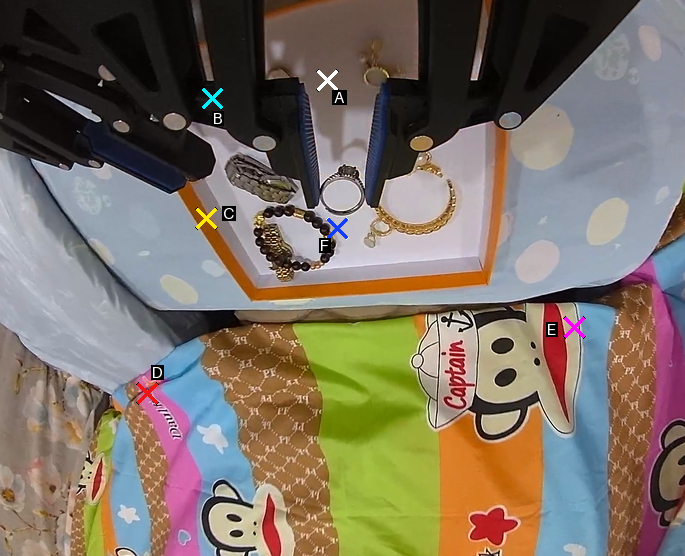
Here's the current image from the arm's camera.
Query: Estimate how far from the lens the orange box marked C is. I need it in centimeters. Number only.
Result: 20.7
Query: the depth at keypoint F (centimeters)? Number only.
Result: 22.9
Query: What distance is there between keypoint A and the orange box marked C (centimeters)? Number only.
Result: 13.4
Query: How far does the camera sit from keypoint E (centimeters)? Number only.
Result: 27.3
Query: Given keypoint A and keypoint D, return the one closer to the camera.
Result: keypoint A
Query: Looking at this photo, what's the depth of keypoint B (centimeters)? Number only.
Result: 6.4
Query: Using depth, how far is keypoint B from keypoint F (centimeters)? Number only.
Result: 16.9
